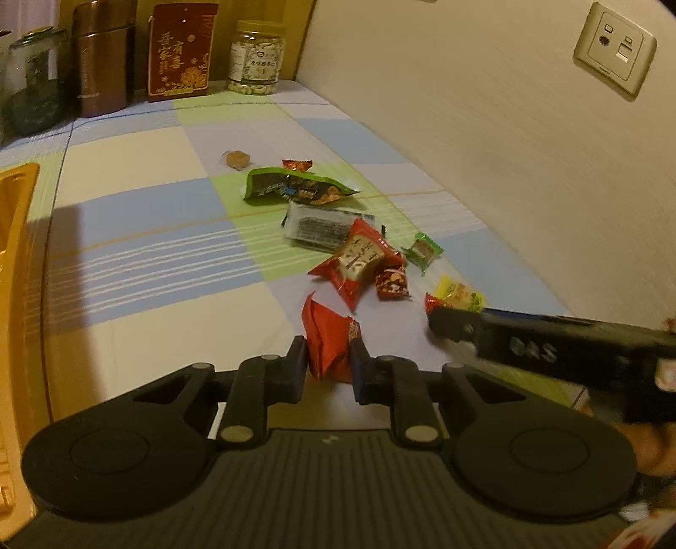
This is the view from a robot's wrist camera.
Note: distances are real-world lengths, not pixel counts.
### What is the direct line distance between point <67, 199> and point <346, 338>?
29.7 cm

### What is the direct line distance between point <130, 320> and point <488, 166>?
40.9 cm

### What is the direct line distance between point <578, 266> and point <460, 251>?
15.3 cm

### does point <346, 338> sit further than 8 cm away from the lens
yes

